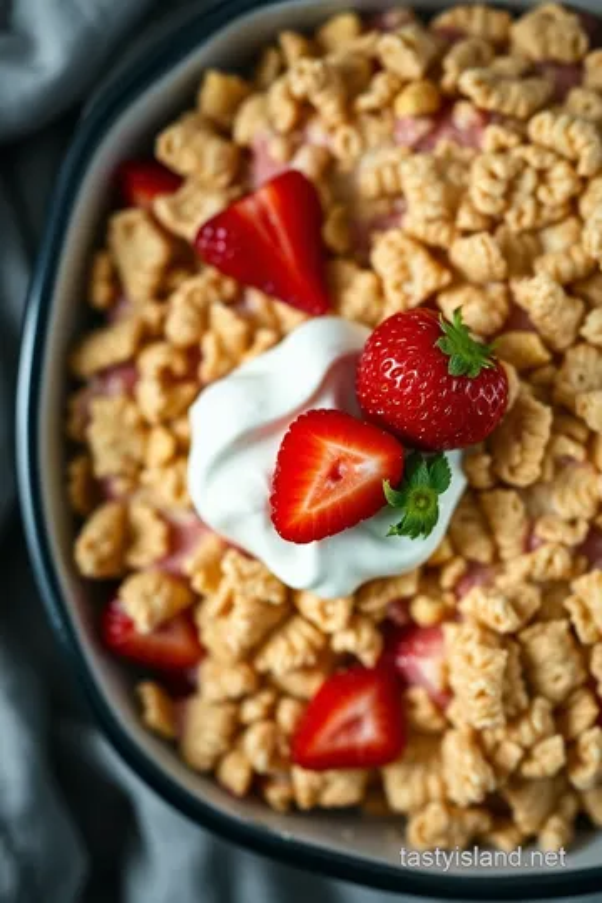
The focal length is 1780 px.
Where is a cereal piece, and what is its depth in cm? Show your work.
Position in the image: (477, 673)
Edge pixels: (467, 624), (487, 726)
Apparent size = sqrt((487 - 467)**2 + (726 - 624)**2) = 104 px
Physical size ~ 2.3 cm
Distance = focal length * physical size / apparent size = 1780 * 2.3 / 104 = 39.4 cm
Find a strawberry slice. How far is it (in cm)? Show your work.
Position in the image: (273, 243)
Edge pixels: (236, 201), (328, 308)
Apparent size = sqrt((328 - 236)**2 + (308 - 201)**2) = 141 px
Physical size ~ 3.3 cm
Distance = focal length * physical size / apparent size = 1780 * 3.3 / 141 = 41.7 cm
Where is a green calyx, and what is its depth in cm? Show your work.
Position in the image: (418, 495)
Edge pixels: (403, 535), (435, 455)
Apparent size = sqrt((435 - 403)**2 + (535 - 455)**2) = 86 px
Physical size ~ 1.8 cm
Distance = focal length * physical size / apparent size = 1780 * 1.8 / 86 = 37.3 cm
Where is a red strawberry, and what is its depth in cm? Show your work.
Position in the image: (430, 382)
Edge pixels: (367, 343), (499, 422)
Apparent size = sqrt((499 - 367)**2 + (422 - 343)**2) = 154 px
Physical size ~ 3.2 cm
Distance = focal length * physical size / apparent size = 1780 * 3.2 / 154 = 37.0 cm
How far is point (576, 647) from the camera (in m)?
0.403
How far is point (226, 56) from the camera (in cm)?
43.1
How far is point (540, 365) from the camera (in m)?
0.401
